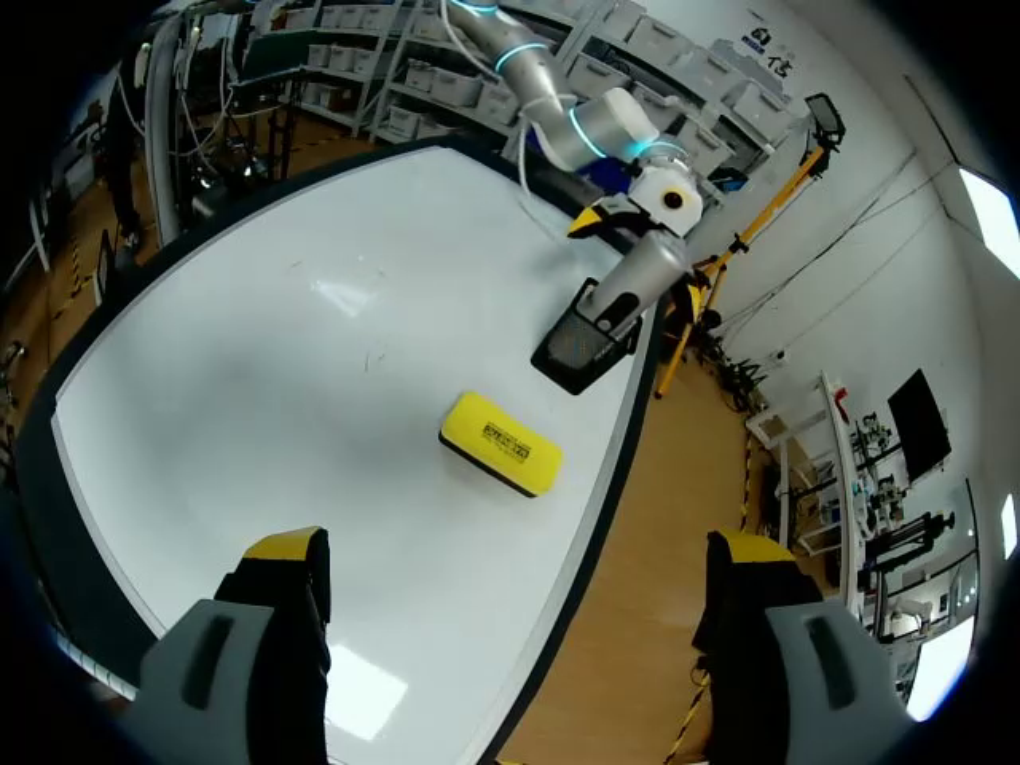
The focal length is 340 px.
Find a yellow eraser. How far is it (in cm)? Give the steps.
Pixel: (480, 431)
Edges: (452, 412), (554, 480)
Size in pixels = sqrt((554 - 452)^2 + (480 - 412)^2) = 123 px
Actual size: about 11.2 cm
Distance = focal length * actual size / size in pixels = 340 * 11.2 / 123 = 31.0 cm
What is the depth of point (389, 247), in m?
0.386
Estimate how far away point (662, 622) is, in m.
1.088
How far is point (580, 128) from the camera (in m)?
0.371
